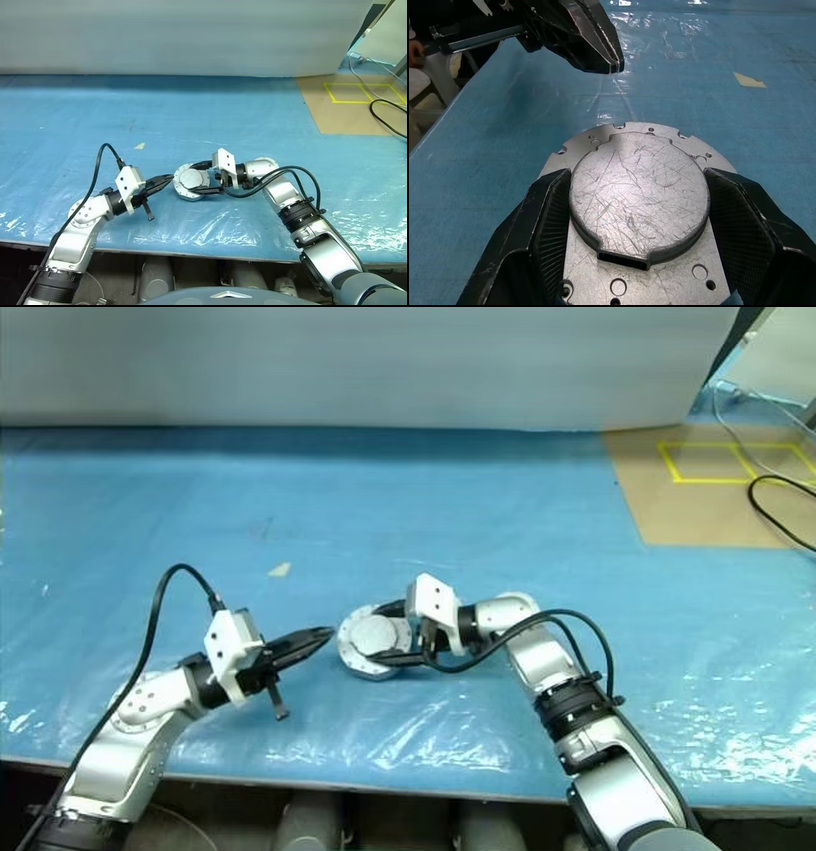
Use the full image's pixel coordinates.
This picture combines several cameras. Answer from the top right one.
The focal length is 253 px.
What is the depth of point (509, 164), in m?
0.17
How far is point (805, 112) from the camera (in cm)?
22.2
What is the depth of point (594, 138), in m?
0.12
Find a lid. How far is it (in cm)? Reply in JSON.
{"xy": [626, 210], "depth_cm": 8.4}
